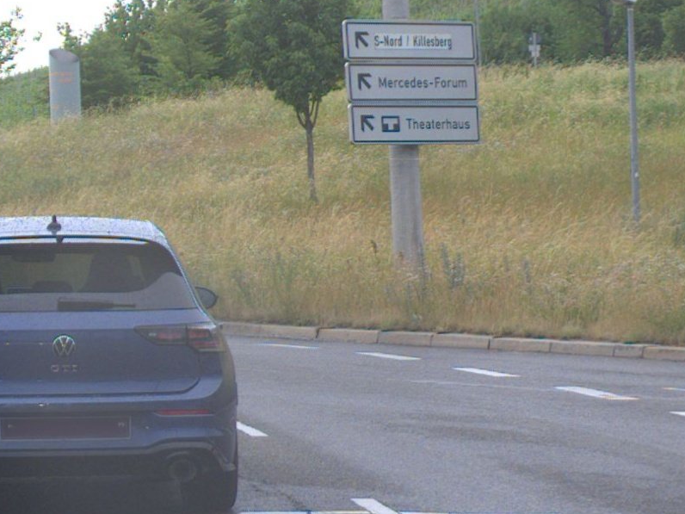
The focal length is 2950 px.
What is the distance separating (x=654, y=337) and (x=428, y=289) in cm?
526

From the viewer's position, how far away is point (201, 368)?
1323 centimetres

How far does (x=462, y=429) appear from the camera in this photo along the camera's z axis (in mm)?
20146

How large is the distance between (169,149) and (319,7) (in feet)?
53.1

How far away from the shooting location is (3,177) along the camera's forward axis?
65.5m

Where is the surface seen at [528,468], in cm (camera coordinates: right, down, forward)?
(106, 119, 1677)

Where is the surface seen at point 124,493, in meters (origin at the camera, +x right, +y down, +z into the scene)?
(-0.97, 1.05, 13.14)

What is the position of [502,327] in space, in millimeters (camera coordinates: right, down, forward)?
(1734, 759, 32156)

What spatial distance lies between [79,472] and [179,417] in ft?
1.66

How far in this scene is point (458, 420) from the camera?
67.0ft

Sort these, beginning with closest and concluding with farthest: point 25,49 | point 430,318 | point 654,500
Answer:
point 654,500, point 430,318, point 25,49

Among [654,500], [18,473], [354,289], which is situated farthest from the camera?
[354,289]

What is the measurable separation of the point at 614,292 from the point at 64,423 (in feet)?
63.4

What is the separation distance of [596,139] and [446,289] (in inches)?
1136

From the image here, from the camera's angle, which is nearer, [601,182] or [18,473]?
[18,473]

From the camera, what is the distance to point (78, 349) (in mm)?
13154

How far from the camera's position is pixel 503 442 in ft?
61.8

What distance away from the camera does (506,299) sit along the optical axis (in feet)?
113

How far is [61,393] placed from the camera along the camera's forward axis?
13110 millimetres

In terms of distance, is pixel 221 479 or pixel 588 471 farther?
pixel 588 471

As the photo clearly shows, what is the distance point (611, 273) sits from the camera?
1361 inches

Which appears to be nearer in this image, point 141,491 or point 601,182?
point 141,491

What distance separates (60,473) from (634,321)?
18393mm
